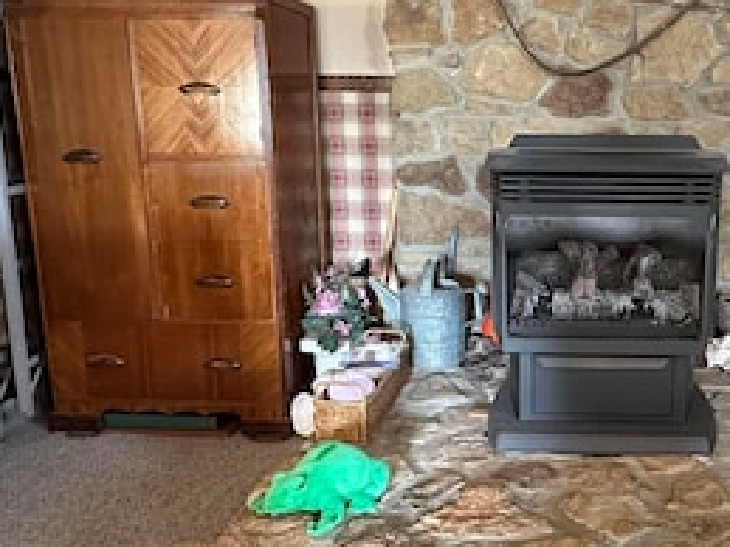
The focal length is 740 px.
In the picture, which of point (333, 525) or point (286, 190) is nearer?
point (333, 525)

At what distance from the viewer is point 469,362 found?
2452 mm

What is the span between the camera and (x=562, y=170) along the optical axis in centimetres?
181

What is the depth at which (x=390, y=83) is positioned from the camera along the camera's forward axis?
9.23 ft

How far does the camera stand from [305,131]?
9.20ft

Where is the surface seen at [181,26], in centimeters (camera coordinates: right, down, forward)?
(-52, -77, 254)

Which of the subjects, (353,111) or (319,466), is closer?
(319,466)

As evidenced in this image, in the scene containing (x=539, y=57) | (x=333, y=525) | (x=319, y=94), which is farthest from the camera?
(x=319, y=94)

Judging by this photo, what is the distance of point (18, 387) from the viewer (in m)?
3.02

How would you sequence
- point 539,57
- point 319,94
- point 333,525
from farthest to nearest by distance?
point 319,94 → point 539,57 → point 333,525

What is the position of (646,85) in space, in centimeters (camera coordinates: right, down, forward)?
(98, -66, 241)

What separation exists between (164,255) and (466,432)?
49.3 inches

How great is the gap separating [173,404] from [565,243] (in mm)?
1540

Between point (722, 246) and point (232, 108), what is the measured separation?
5.65 feet

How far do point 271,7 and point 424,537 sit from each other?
1728 mm

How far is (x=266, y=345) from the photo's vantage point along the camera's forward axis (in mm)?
2693

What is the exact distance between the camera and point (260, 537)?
1.63 meters

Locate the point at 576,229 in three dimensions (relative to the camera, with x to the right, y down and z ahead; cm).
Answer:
(58, -12, 197)

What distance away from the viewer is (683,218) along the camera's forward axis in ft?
5.70

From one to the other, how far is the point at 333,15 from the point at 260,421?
1.49 m

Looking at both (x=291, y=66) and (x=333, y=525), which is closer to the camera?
(x=333, y=525)

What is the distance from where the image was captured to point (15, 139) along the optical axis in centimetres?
299

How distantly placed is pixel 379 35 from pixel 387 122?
0.32 meters
